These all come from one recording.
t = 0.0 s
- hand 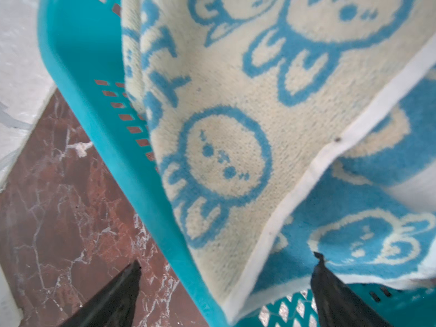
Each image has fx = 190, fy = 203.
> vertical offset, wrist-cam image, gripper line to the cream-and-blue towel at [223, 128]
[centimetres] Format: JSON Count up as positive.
{"up_cm": 6.2}
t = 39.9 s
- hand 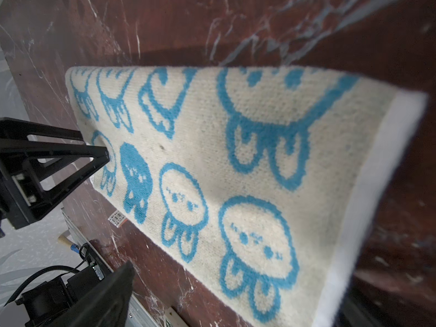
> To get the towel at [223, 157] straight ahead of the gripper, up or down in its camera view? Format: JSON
{"value": "up"}
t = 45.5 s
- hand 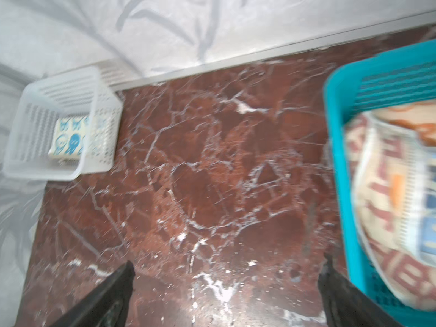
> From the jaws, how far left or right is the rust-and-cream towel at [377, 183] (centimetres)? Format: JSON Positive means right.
{"right_cm": 19.6}
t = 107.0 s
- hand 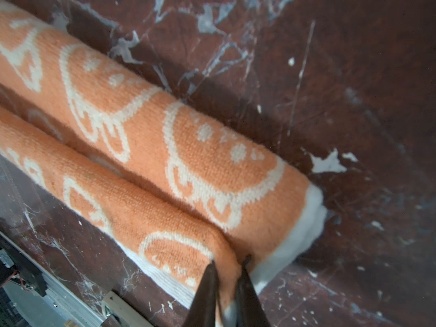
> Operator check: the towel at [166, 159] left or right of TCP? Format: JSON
{"value": "left"}
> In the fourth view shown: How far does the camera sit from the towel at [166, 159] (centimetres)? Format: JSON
{"value_cm": 7.7}
